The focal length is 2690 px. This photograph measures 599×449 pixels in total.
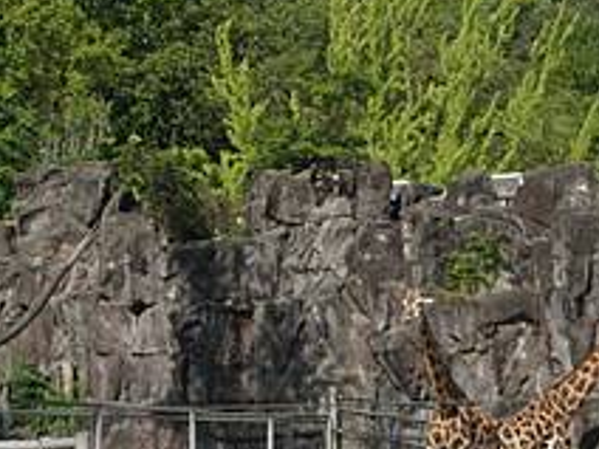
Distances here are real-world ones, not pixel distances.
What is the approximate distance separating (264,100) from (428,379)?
38367 mm

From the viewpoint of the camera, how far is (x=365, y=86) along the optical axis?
6873 cm

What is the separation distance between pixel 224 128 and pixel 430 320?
35151mm

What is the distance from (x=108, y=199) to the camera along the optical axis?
42.4 m

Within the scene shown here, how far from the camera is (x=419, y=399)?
118 ft

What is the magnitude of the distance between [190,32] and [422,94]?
8.67 m

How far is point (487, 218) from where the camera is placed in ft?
130

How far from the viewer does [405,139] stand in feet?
216

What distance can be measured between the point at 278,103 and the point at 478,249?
98.4 feet

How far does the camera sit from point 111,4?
7402 cm

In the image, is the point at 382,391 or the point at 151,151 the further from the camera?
the point at 151,151

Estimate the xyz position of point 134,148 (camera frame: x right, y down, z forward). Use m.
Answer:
(-3.50, -1.62, 57.31)

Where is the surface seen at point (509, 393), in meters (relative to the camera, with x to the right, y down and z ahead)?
(2.89, 2.33, 36.88)

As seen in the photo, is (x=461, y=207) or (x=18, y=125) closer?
(x=461, y=207)

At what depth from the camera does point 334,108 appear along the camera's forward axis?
6845cm

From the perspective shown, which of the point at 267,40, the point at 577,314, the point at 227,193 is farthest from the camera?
the point at 267,40

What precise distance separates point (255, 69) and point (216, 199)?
18.6 m

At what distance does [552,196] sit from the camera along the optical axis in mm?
40189

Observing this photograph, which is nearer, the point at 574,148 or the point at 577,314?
the point at 577,314

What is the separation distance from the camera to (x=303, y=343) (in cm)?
3958

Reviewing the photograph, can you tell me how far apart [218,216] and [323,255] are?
876 cm

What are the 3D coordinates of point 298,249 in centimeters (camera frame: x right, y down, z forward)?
(-2, 39, 4114)

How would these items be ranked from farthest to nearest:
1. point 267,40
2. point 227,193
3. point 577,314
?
point 267,40
point 227,193
point 577,314
